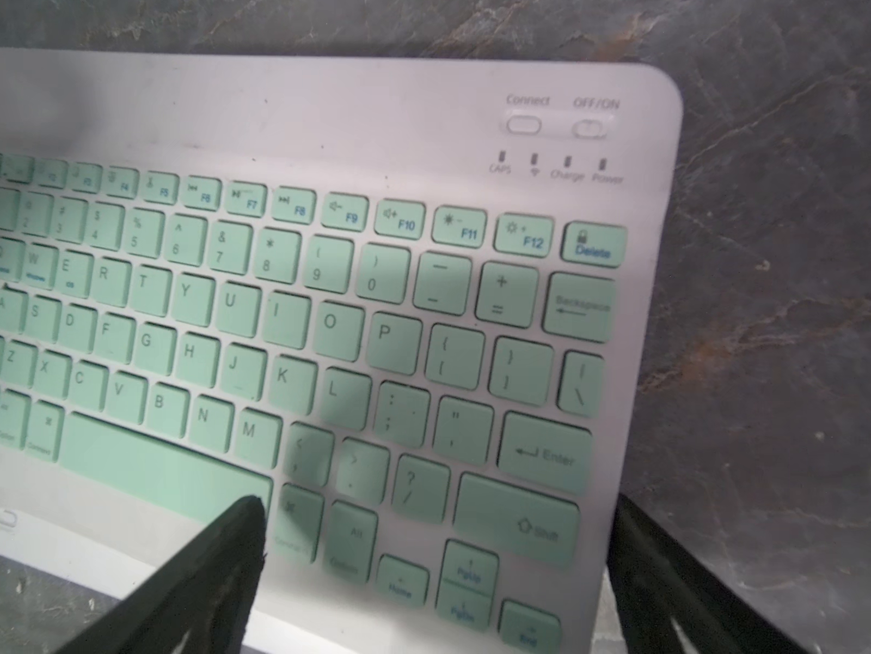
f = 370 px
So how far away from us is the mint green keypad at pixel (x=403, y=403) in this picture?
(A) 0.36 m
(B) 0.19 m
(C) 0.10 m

(C)

